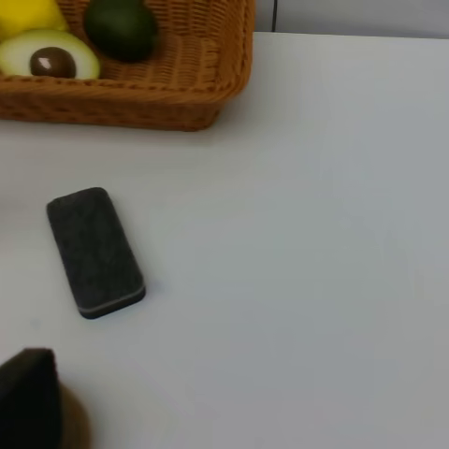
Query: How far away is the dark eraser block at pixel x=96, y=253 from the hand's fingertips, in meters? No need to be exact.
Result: 0.33
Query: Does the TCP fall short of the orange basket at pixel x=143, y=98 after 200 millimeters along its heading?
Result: Yes.
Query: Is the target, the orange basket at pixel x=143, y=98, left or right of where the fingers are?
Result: left
